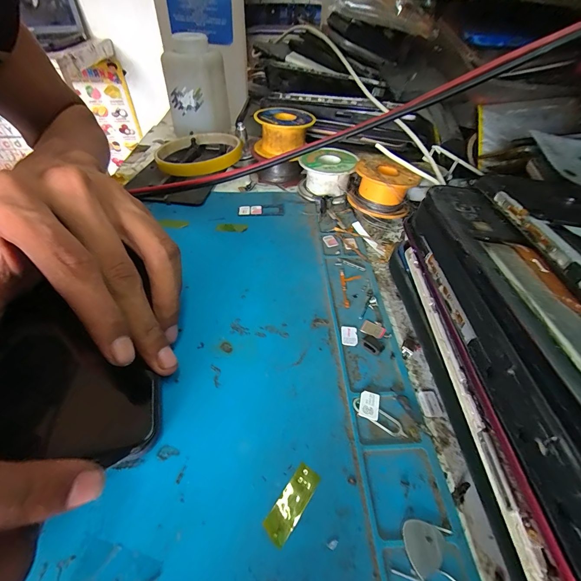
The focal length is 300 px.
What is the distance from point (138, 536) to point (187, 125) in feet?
1.212

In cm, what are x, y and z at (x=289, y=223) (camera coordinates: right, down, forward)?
(-0.1, -5.5, 24.9)

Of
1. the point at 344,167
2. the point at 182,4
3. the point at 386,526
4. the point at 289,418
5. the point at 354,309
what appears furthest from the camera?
the point at 182,4

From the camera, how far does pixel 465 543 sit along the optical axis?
0.357 feet

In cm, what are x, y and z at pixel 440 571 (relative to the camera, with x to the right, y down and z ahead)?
(5.1, 9.5, 10.3)

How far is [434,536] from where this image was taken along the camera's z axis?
0.357ft

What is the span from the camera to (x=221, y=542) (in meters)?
0.108

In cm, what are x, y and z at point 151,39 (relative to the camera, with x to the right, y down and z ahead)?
(-49.1, -88.9, 107.5)

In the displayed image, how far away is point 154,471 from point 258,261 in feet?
0.448

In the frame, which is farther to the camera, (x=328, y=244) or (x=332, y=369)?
(x=328, y=244)

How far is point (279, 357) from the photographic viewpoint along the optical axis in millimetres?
161

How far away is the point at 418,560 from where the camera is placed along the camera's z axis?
0.343 feet

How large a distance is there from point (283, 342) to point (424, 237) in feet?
0.298

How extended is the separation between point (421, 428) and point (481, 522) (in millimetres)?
36

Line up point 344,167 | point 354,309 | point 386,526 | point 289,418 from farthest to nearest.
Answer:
point 344,167
point 354,309
point 289,418
point 386,526

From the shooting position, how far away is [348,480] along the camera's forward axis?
122mm

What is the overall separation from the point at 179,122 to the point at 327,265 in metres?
0.268

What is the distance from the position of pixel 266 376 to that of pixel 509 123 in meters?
0.302

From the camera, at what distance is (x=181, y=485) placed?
11.9 centimetres

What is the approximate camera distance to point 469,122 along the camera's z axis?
293 mm

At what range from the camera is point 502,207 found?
0.133 meters

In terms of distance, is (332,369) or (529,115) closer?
(332,369)

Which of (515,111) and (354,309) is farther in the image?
(515,111)
